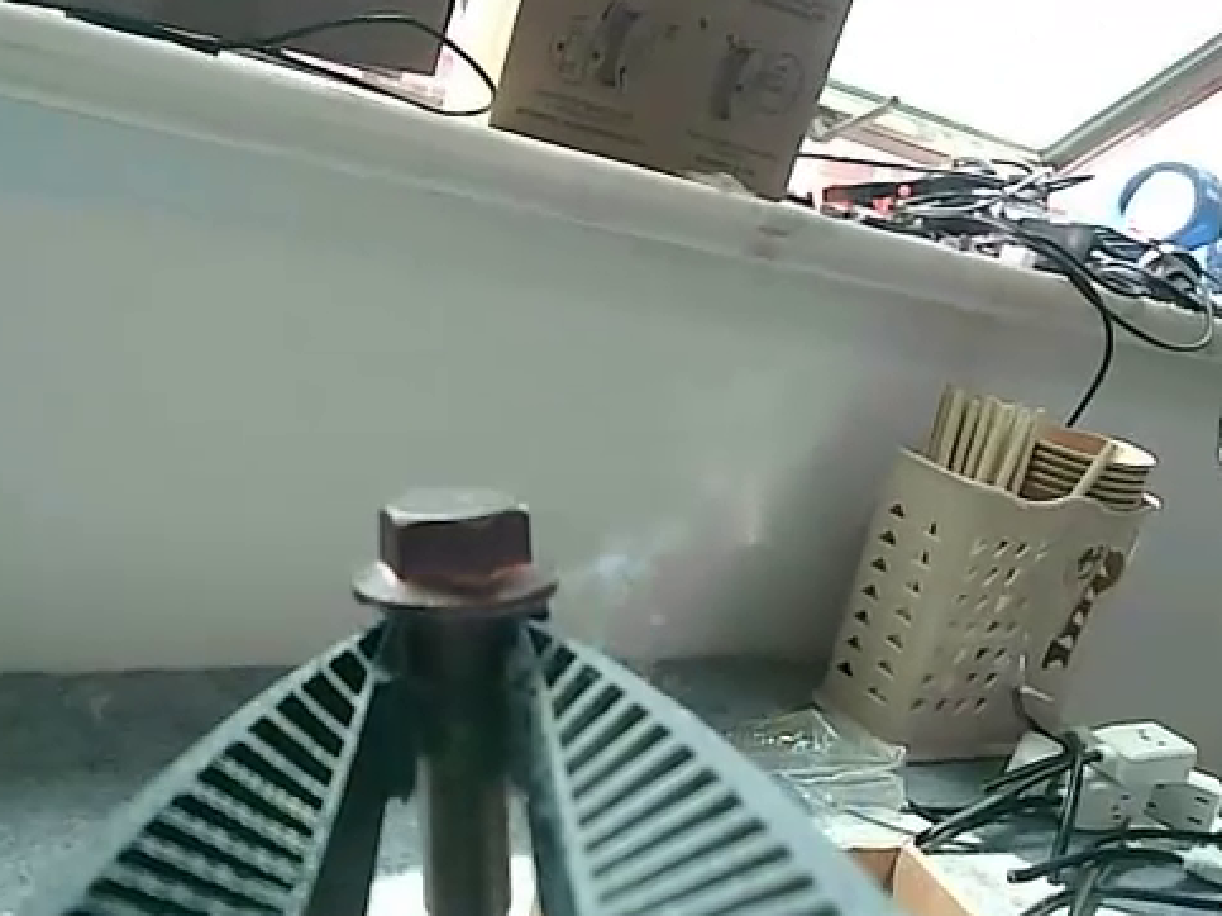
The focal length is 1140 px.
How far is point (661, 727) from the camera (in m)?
0.107
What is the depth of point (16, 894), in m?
0.368
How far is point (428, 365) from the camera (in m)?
0.530
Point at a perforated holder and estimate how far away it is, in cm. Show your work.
Pixel: (980, 580)
Opposite edges: (939, 758), (1020, 499)
Apparent size = √((1020 − 939)² + (758 − 499)²) = 271 px
Real size ≈ 15.0 cm
Depth = focal length × real size ÷ apparent size = 1140 × 15.0 ÷ 271 = 63.1 cm
